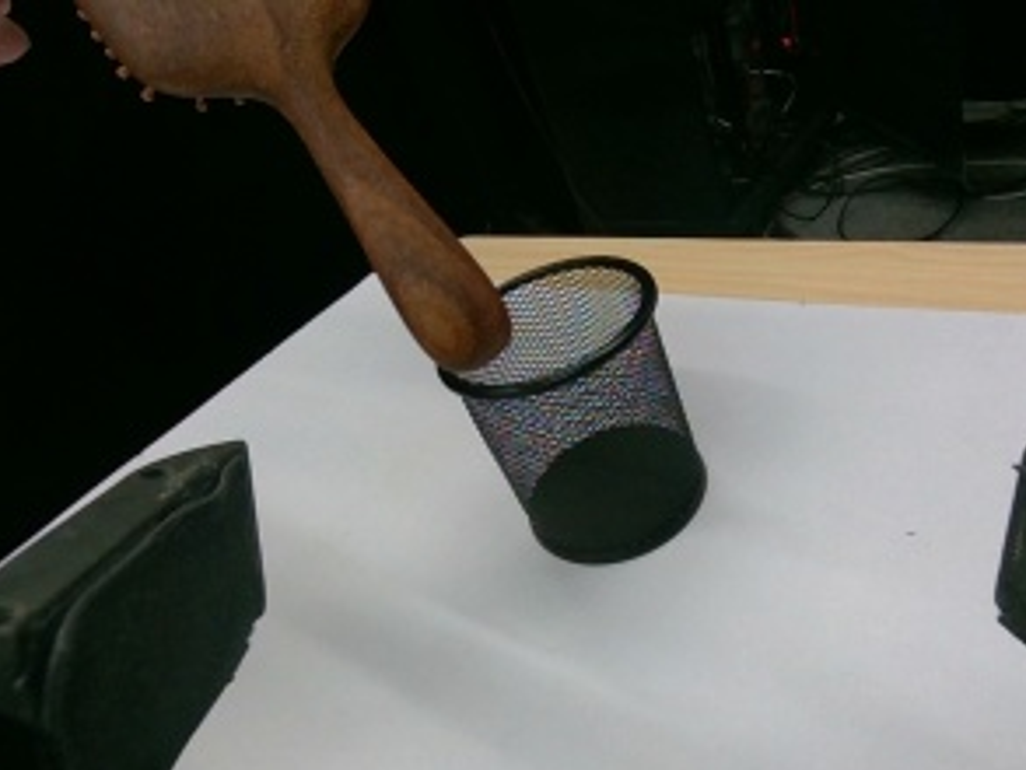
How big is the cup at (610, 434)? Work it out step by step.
Real size ≈ 12.7 cm
Edges: (518, 281), (672, 536)
Apparent size = sqrt((672 - 518)^2 + (536 - 281)^2) = 298 px
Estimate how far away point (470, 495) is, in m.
0.386
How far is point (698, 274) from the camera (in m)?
0.520
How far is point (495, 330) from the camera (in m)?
0.250
